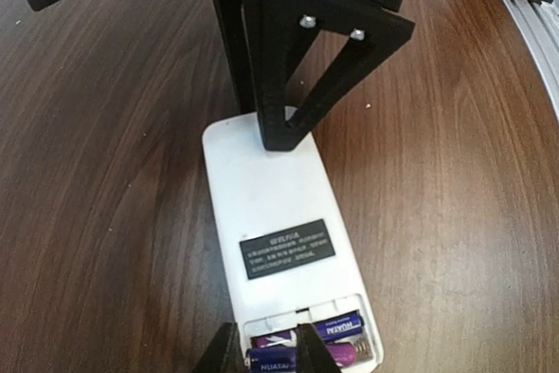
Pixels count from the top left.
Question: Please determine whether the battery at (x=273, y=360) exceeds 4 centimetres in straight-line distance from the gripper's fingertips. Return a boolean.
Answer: False

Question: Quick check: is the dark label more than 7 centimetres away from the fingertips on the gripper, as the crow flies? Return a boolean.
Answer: False

